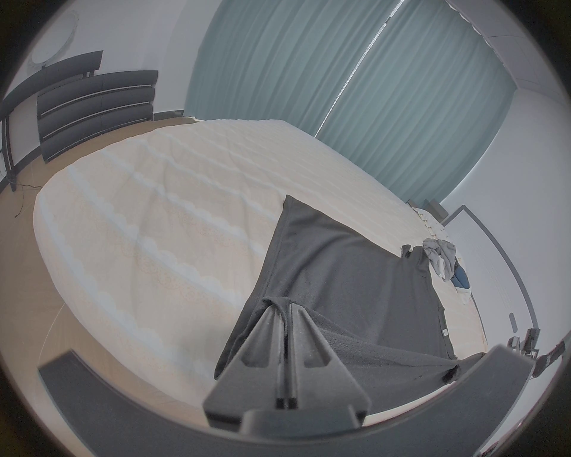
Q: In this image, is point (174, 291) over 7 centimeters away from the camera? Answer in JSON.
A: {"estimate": true}
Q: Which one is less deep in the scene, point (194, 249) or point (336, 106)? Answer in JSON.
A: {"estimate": "point (194, 249)"}
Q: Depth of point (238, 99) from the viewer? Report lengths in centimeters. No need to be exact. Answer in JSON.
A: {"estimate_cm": 132}
